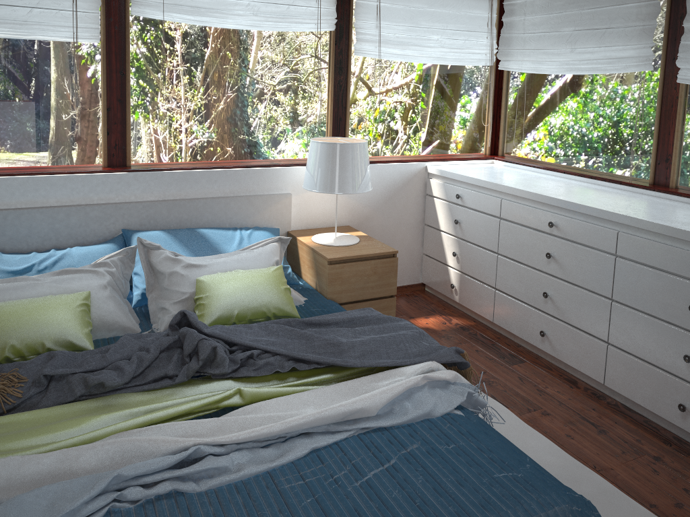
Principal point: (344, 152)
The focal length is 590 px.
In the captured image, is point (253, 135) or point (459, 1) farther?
point (459, 1)

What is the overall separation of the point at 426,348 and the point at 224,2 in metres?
2.21

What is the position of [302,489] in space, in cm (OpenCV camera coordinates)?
(-12, 94, 163)

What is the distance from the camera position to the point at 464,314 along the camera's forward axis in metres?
3.72

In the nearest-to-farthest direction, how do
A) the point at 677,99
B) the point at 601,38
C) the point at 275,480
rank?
the point at 275,480
the point at 677,99
the point at 601,38

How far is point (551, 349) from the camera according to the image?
10.0 feet

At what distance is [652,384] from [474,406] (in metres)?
0.96

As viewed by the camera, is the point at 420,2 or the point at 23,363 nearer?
the point at 23,363

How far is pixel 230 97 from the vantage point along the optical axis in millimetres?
3511

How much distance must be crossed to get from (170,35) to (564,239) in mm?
2395

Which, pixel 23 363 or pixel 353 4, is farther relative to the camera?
pixel 353 4

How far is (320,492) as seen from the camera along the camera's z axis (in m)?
1.62

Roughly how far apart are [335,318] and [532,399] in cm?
105

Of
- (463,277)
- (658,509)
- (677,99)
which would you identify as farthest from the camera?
(463,277)

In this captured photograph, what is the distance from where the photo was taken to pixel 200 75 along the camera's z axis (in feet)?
11.2

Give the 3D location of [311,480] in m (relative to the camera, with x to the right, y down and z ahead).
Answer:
(-0.09, 0.93, 1.67)

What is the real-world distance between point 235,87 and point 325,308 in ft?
4.65

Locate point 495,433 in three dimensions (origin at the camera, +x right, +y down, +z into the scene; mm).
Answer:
(497, 932, 1942)

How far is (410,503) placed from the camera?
159 centimetres

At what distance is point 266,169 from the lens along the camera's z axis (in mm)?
3522

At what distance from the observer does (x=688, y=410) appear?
240 centimetres

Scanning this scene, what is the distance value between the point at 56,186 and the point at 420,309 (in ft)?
7.44

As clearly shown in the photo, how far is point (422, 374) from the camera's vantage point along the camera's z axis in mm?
2056
